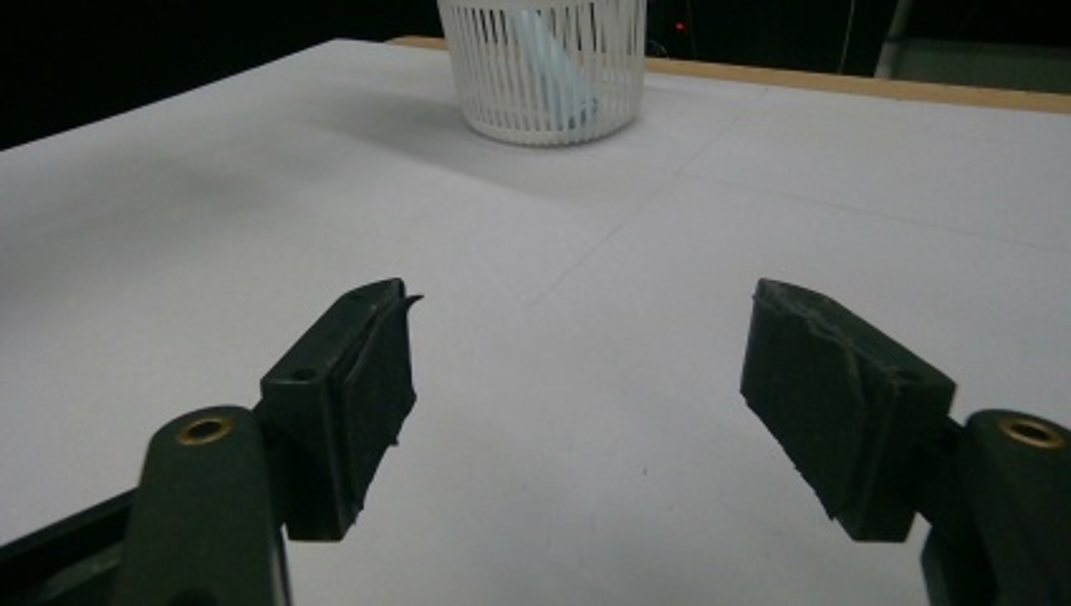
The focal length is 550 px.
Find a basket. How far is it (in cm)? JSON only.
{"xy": [506, 77], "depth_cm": 31.6}
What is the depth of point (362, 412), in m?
0.075
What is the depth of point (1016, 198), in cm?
24.2
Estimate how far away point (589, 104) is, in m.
0.320
